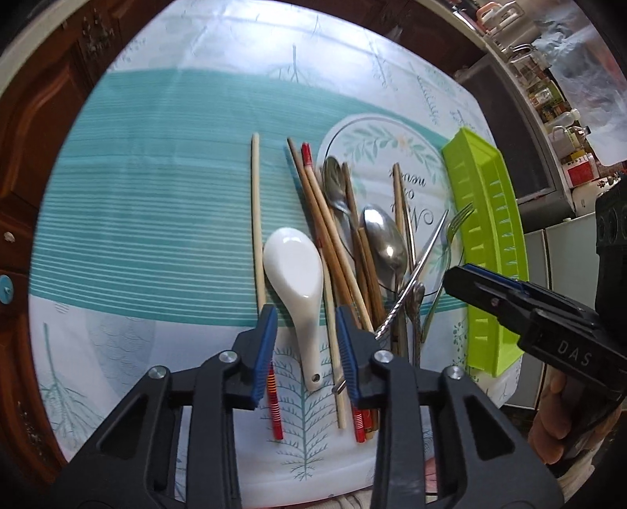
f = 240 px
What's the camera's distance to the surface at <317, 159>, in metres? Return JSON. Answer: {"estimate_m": 0.196}
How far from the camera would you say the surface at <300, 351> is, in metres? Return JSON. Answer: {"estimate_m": 0.156}
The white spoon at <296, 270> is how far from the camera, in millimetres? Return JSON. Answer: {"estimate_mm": 153}
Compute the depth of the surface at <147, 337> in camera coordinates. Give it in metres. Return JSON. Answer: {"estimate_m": 0.127}
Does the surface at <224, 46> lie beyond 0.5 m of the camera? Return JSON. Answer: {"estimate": false}
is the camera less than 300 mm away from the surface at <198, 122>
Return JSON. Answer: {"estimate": true}
